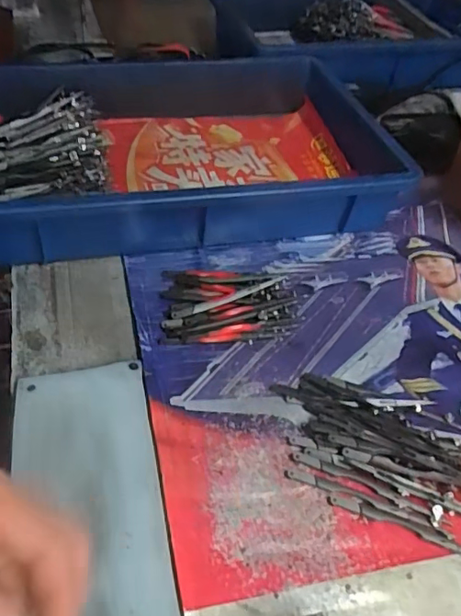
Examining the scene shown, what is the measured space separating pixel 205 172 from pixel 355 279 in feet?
0.748

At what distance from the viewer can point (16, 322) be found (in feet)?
1.419

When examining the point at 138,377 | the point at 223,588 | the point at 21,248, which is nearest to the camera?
the point at 223,588

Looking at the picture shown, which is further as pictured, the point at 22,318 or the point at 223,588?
the point at 22,318

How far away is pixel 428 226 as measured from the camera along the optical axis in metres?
0.580

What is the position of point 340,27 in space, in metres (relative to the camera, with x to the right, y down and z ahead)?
(0.170, -0.437, 0.821)

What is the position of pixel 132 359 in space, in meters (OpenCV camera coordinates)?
(-0.078, 0.040, 0.413)

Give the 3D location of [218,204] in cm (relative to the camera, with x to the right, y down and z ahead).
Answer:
(-1.1, -9.2, 46.4)

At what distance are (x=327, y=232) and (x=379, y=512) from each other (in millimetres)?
288

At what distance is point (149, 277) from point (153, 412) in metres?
0.146

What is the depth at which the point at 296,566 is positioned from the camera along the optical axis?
0.323 meters

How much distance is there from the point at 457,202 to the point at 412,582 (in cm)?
45.7

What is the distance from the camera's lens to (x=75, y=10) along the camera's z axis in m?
1.006

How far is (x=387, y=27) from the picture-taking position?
0.829m

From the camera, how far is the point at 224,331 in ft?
1.425

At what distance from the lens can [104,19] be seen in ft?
3.409

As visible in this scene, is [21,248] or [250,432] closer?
[250,432]

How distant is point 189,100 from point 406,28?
380 millimetres

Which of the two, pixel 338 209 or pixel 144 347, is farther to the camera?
pixel 338 209

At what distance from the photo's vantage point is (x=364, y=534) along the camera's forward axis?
13.50 inches

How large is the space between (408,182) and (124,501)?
37.9cm

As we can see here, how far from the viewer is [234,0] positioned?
37.92 inches

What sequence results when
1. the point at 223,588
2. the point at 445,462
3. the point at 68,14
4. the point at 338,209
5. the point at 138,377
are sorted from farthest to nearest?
the point at 68,14
the point at 338,209
the point at 138,377
the point at 445,462
the point at 223,588
